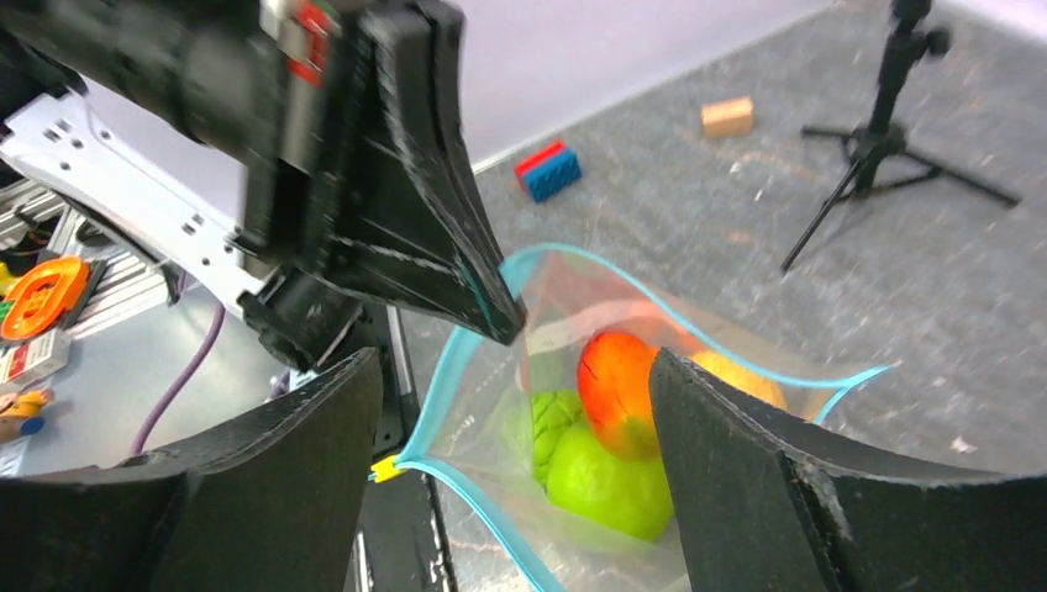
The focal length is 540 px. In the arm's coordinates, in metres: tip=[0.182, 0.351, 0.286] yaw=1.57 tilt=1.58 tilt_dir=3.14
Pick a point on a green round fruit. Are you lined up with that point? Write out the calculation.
Green round fruit: at (605, 487)
Where the gripper would land if lowered straight down: (630, 575)
Error right in the picture ≈ 0.000 m
Error up in the picture ≈ 0.027 m
Picture right, in the arm's axes = (cos(yaw), sin(yaw)) = (cos(1.57), sin(1.57)) = (0.001, 1.000)
Picture up, in the arm's axes = (-sin(yaw), cos(yaw)) = (-1.000, 0.001)
Move = error right · picture right + error up · picture up = 0.000 · (0.001, 1.000) + 0.027 · (-1.000, 0.001) = (-0.027, 0.000) m
Goal = tip + move = (0.182, 0.351) + (-0.027, 0.000) = (0.155, 0.351) m
Distance to move = √((-0.027)² + 0.000²) = 0.027 m
Lined up (within 0.02 m)? 0.027 ≥ 0.02, so no
